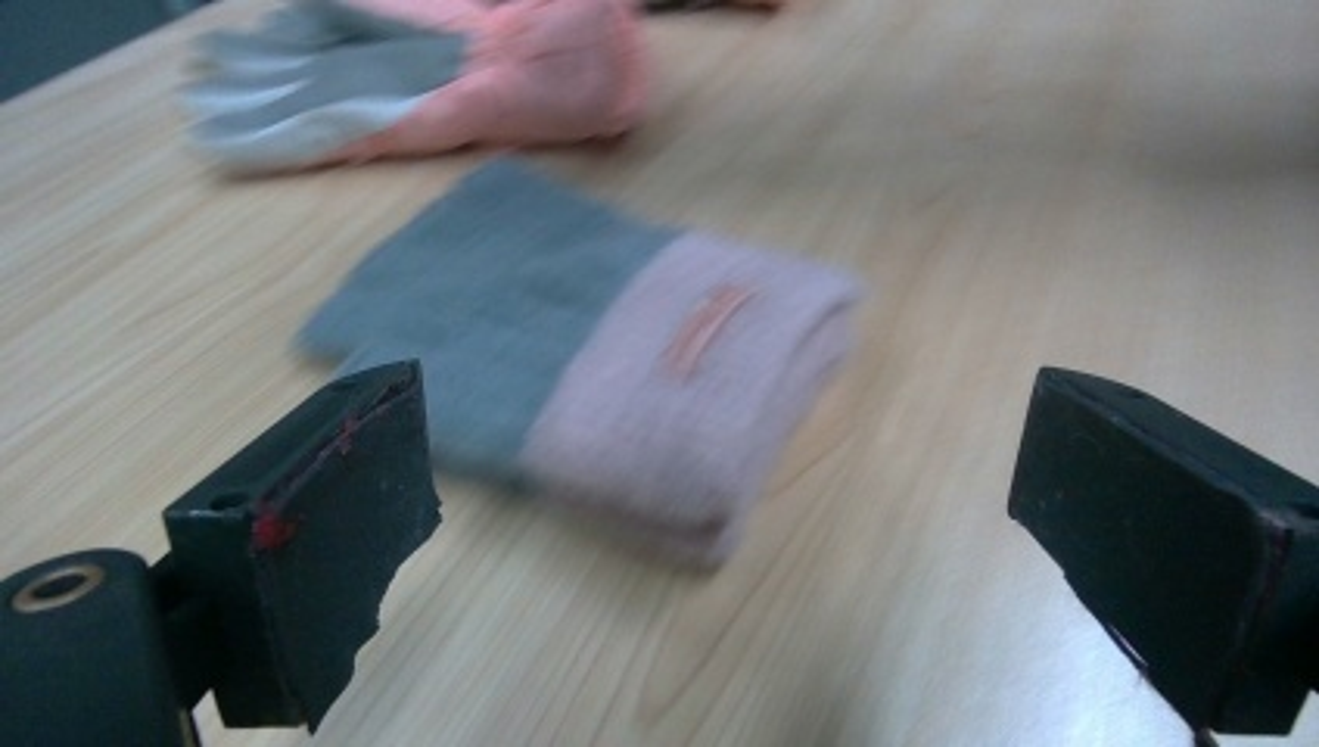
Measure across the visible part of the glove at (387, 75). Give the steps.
True span ≈ 20.2 cm
Edge pixels: (184, 96), (639, 51)
Span in the image = √((639 − 184)² + (96 − 51)²) = 457 px
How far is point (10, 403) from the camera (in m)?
0.22
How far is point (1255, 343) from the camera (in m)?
0.18
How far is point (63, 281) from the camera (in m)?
0.26
